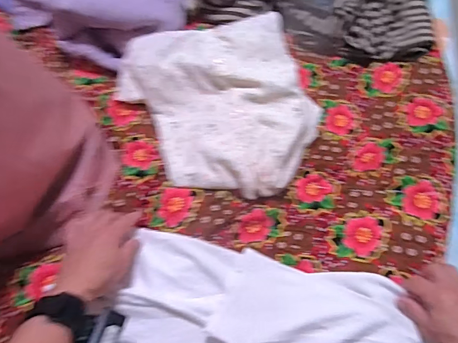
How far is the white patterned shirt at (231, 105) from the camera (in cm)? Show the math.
Endpoints: (118, 98), (311, 98)
True size ≈ 31.5 cm
Apparent size = 311 - 118 = 193 px
Focal length ≈ 370 px
Distance = focal length × true size / apparent size = 370 × 31.5 / 193 = 60.4 cm
